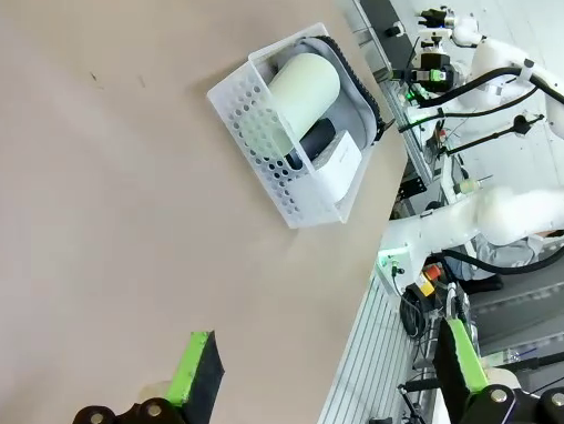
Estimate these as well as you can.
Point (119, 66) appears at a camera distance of 33.6 cm.
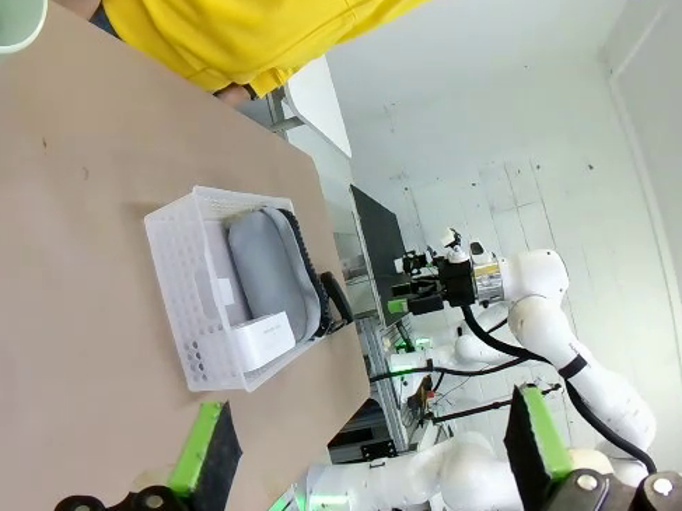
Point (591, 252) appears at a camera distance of 323.0 cm.
